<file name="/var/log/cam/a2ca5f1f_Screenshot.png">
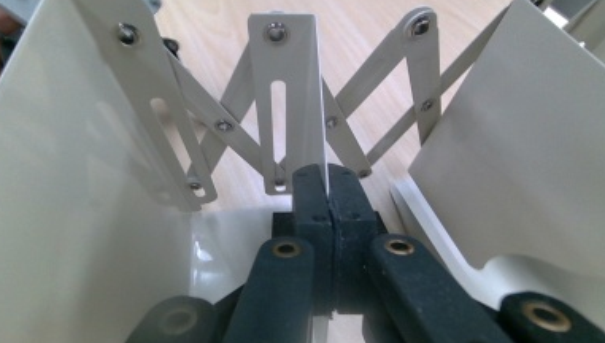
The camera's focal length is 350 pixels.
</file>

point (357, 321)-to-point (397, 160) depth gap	64 mm
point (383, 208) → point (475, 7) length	282 mm
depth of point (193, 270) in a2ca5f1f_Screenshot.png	222 mm
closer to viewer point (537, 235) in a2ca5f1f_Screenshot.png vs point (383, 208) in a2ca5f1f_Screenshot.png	point (537, 235) in a2ca5f1f_Screenshot.png
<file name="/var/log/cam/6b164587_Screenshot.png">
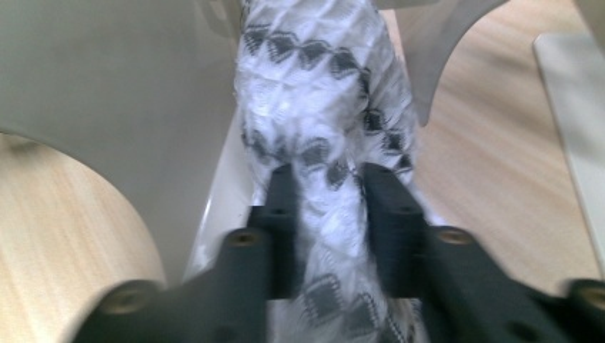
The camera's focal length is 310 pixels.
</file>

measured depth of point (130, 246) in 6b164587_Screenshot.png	135 mm
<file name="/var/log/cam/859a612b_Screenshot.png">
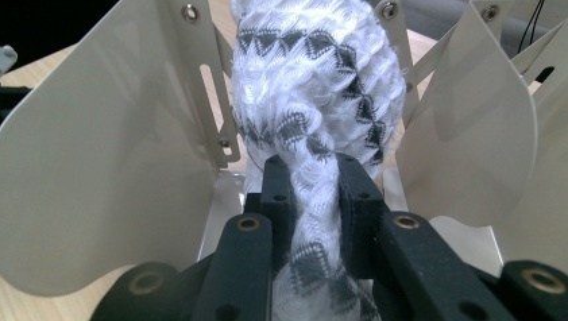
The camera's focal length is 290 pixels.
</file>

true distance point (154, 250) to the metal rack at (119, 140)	71 mm
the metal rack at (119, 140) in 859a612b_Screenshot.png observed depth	131 mm
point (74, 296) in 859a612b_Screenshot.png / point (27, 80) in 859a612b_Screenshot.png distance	295 mm
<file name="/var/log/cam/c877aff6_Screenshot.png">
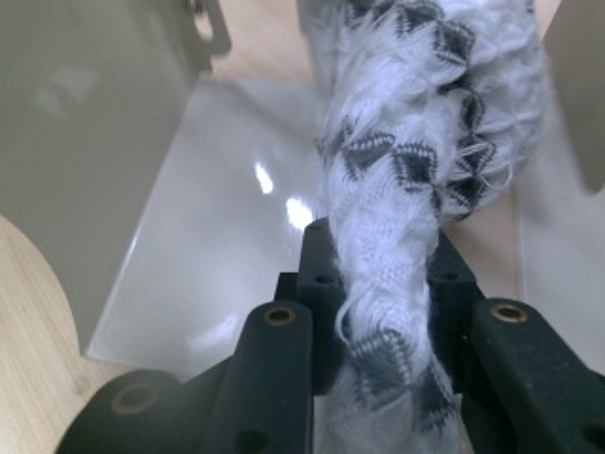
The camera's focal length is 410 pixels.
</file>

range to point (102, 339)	155 mm
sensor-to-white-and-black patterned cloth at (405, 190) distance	78 mm
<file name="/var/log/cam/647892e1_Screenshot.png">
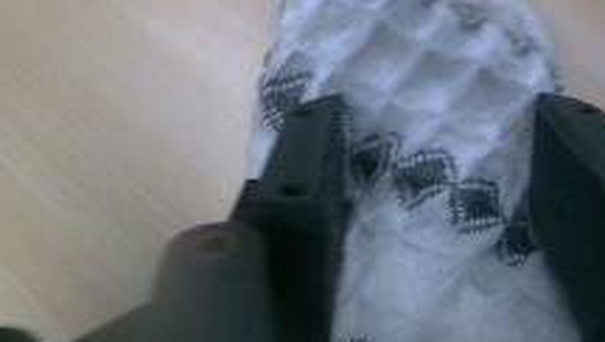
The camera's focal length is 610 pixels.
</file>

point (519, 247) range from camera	89 mm
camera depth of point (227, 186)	137 mm
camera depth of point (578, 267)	78 mm
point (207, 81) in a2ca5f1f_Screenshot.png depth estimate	316 mm
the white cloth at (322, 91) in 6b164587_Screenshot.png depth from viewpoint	92 mm
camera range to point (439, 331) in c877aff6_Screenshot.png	79 mm
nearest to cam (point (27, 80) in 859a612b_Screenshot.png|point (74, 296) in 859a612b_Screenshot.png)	point (74, 296) in 859a612b_Screenshot.png
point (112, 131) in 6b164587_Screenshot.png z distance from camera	88 mm
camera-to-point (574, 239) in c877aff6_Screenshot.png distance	149 mm
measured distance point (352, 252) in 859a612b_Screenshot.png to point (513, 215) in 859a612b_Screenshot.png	213 mm
